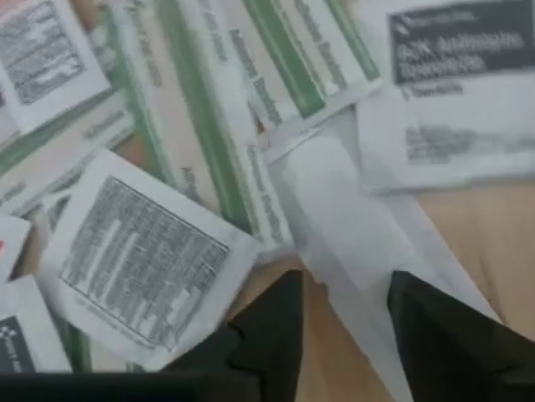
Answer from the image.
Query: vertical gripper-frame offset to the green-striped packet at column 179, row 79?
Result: 2.0 in up.
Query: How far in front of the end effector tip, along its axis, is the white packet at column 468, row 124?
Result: 0.4 in.
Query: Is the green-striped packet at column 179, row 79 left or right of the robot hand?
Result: Left.
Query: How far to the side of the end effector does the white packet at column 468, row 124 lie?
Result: 1.2 in to the right.
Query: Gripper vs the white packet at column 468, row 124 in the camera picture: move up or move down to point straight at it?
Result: Up.
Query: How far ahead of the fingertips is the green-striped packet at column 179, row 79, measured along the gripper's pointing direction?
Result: 1.0 in.
